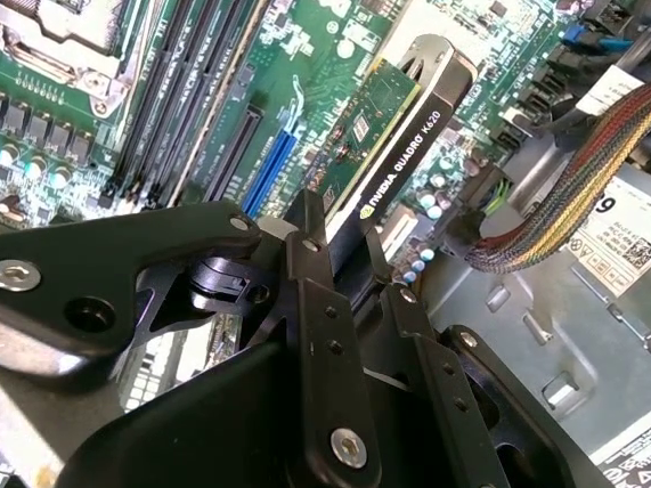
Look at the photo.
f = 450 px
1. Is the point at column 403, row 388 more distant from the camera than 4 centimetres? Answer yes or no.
yes
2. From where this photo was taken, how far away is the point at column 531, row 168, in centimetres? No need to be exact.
24 centimetres
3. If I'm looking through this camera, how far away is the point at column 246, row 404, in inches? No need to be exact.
3 inches
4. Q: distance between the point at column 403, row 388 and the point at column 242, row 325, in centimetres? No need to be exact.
4 centimetres
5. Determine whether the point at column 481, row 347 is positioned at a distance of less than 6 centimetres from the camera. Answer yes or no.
no
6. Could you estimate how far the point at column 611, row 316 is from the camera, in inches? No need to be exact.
7 inches
